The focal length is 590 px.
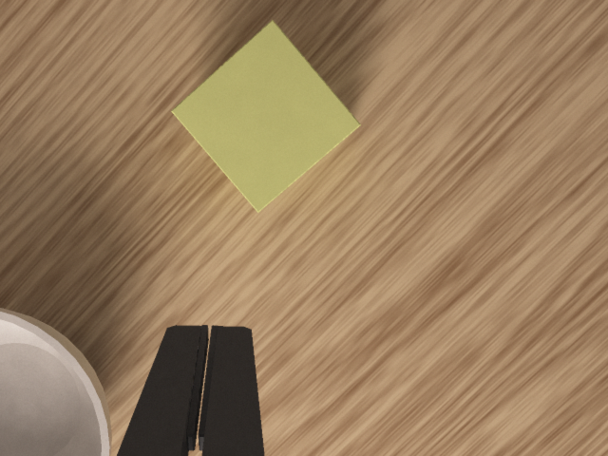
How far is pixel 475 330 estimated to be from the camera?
253 millimetres

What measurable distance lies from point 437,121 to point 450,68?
0.021 metres

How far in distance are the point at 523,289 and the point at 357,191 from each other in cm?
8.0

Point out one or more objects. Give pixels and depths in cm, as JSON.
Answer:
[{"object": "block", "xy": [265, 116], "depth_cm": 19.9}]

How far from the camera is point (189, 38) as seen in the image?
0.241 meters

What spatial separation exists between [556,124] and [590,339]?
0.090 metres

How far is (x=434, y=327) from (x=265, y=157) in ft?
0.355

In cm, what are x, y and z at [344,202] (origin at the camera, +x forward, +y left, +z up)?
(24.8, -1.7, 1.0)

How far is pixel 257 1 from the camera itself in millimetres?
240

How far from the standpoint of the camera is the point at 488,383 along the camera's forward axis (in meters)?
0.256

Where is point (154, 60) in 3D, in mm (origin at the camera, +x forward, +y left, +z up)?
(242, 62, 69)

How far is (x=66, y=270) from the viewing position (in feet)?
0.826

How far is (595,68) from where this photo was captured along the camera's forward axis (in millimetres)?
242

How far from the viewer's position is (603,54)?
0.792ft

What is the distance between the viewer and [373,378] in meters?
0.256
